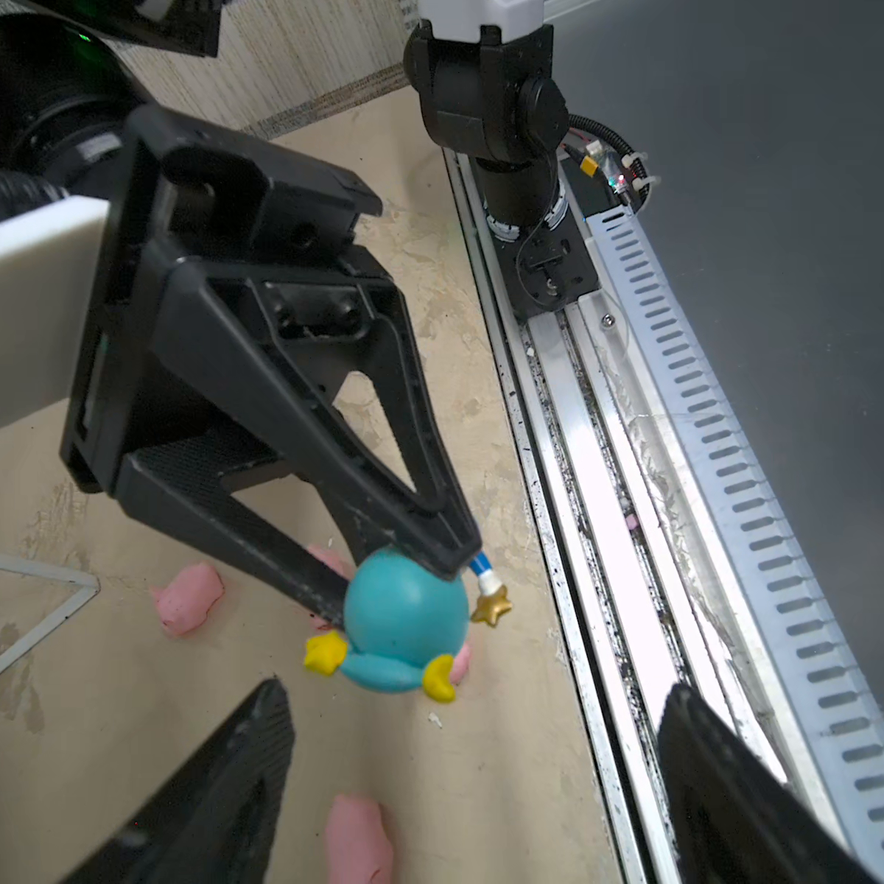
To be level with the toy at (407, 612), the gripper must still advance 1.6 cm.
